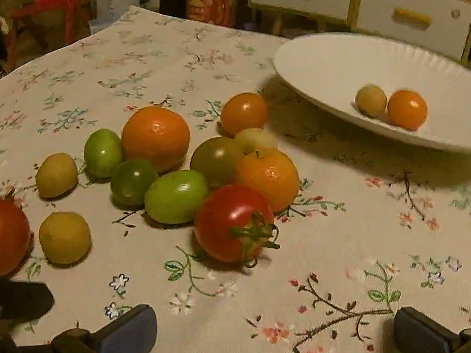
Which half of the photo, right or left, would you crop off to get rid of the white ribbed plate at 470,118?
right

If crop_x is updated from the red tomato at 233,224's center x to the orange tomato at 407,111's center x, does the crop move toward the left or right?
right

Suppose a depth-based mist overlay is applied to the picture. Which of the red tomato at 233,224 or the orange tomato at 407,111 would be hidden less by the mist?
the red tomato

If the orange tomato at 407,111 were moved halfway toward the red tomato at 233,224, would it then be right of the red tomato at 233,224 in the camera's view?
yes

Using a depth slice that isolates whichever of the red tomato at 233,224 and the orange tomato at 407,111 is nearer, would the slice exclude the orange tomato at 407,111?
yes

